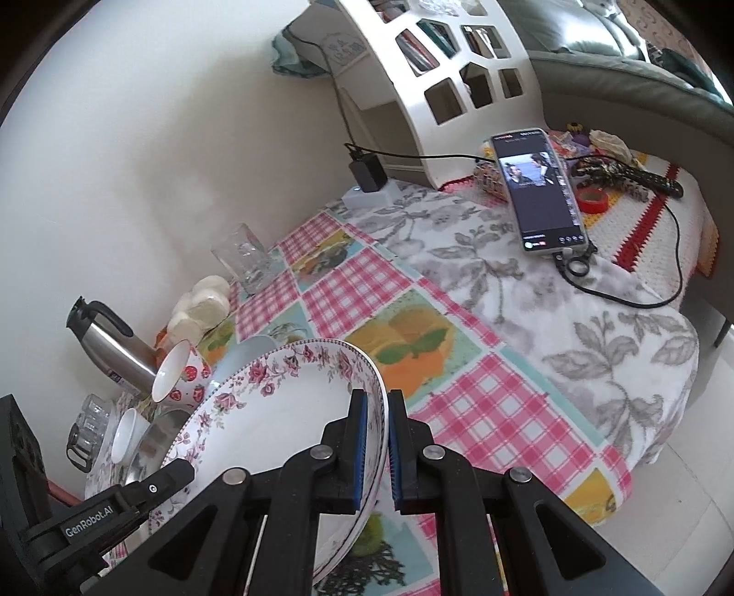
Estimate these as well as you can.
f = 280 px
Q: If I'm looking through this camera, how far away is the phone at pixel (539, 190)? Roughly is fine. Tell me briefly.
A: Roughly 240 millimeters.
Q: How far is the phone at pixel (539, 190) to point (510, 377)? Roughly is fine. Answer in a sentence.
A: It comes to 204 millimeters.
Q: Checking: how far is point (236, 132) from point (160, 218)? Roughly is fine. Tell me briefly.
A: roughly 273 millimeters
